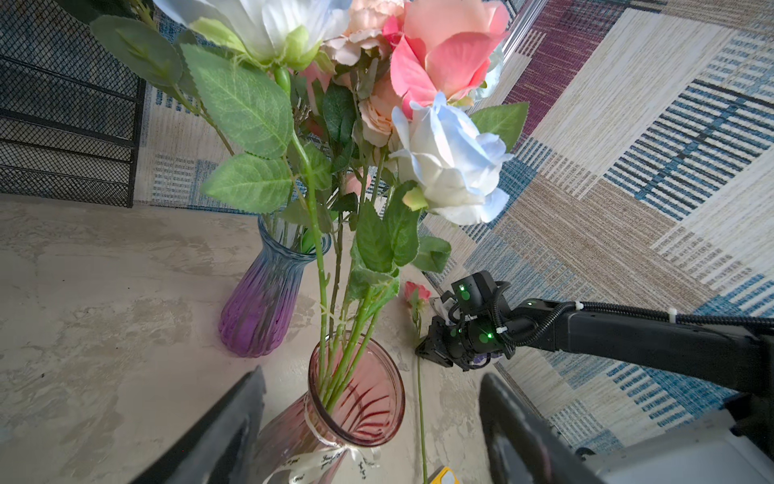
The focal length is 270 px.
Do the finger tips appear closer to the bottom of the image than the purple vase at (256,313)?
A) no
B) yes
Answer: B
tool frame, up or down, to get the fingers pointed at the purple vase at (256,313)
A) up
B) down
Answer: B
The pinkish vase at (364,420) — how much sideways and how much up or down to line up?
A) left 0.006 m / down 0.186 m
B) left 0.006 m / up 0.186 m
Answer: A
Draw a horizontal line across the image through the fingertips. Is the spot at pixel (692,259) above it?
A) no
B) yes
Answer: B
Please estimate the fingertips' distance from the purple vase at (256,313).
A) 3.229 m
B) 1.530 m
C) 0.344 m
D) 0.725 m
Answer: C
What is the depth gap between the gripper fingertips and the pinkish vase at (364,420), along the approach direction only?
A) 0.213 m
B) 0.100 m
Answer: B
